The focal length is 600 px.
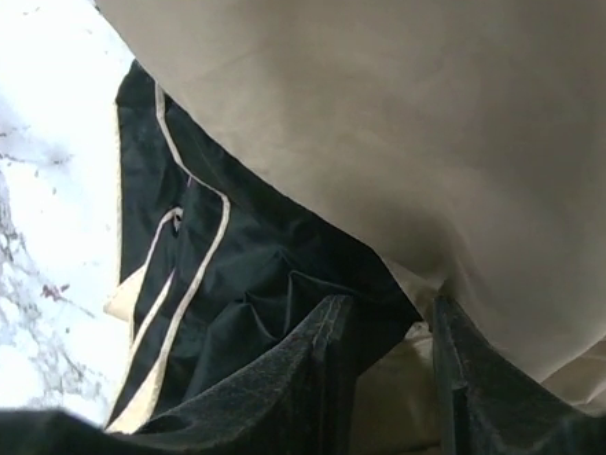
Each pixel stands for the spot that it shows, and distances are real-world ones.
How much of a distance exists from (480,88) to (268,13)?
4.6 centimetres

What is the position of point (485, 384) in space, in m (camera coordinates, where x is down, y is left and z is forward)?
(0.023, -0.027, 0.086)

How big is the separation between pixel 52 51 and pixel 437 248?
0.680 feet

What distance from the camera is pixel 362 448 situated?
0.456 ft

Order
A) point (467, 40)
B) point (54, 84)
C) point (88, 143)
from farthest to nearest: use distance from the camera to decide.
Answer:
point (54, 84) → point (88, 143) → point (467, 40)

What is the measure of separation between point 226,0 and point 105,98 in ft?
0.45

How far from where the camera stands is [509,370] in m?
0.09

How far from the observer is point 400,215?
0.433 ft

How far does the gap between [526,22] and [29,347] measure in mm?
208

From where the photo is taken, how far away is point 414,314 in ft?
0.46

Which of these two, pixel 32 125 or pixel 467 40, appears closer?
pixel 467 40

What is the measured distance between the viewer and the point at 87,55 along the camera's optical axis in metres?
0.26

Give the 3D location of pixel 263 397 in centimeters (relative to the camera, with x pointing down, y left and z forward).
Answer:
(2.4, 0.5, 8.6)

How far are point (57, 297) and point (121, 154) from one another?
5.9 centimetres

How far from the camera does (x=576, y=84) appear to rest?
0.12 meters

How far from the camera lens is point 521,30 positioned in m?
0.12

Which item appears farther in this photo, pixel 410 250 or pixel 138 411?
pixel 138 411

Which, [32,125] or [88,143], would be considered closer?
[88,143]

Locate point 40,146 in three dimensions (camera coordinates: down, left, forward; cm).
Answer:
(-3.2, 10.3, 26.1)

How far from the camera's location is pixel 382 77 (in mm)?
126

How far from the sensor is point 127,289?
20.8cm

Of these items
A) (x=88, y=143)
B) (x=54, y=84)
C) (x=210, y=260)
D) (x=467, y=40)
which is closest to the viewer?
(x=467, y=40)

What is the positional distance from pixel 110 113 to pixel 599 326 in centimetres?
19.4
